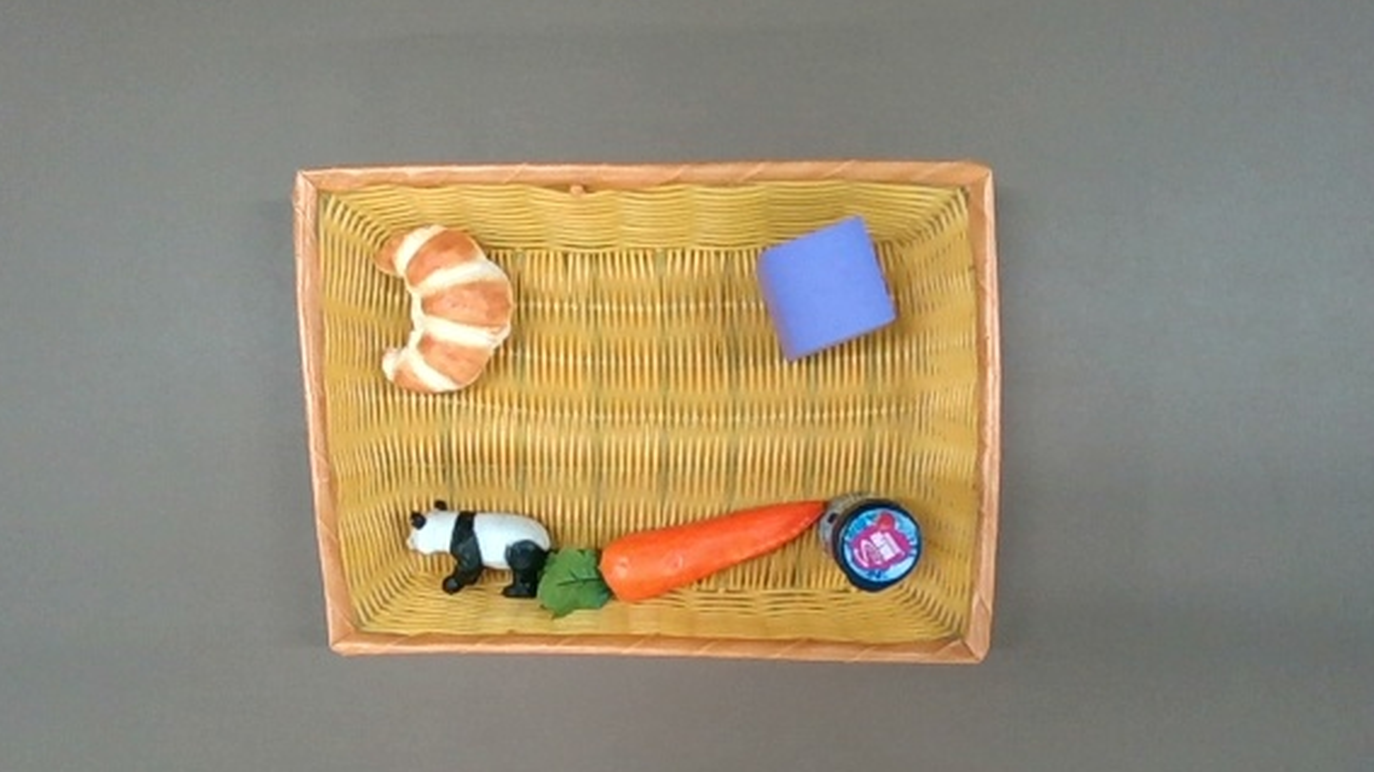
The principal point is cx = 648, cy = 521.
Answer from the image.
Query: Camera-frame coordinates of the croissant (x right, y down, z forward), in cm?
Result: -10.8, -13.1, 53.7
